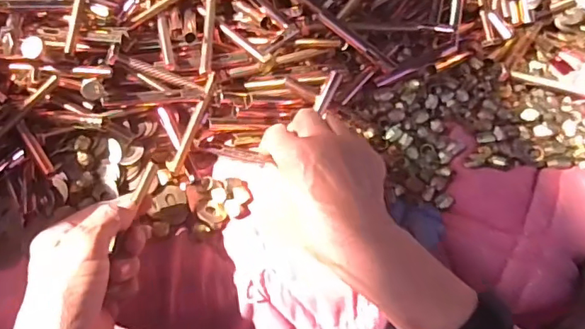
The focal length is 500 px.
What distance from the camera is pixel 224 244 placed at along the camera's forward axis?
1.318 ft

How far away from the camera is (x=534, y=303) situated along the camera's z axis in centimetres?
43.0

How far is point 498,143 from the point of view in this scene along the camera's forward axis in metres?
0.495

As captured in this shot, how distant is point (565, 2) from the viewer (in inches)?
23.12

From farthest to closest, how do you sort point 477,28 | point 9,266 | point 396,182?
1. point 477,28
2. point 396,182
3. point 9,266

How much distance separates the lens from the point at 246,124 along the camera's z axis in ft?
1.466

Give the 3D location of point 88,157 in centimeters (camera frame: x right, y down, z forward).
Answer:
(-16.5, -0.5, 38.4)

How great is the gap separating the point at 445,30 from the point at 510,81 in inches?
3.04

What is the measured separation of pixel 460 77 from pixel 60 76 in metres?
0.366

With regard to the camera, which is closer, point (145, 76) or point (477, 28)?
point (145, 76)

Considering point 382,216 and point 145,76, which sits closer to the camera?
point 382,216

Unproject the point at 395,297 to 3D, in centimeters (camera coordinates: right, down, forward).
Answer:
(5.7, 7.9, 32.8)

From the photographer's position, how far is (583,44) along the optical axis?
23.17 inches

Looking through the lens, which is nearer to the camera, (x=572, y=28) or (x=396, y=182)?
(x=396, y=182)

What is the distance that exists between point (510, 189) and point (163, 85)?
305 mm

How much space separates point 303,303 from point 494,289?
0.487ft

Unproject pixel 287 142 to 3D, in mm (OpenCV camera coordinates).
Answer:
(-6, -16, 369)

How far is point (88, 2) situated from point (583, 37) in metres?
0.514

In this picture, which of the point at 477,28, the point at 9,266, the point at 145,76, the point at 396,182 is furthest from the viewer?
the point at 477,28

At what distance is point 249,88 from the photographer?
0.458 m

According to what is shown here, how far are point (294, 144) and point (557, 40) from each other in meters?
0.370

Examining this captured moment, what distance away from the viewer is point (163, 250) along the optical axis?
0.389m

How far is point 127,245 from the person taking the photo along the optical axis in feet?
1.104
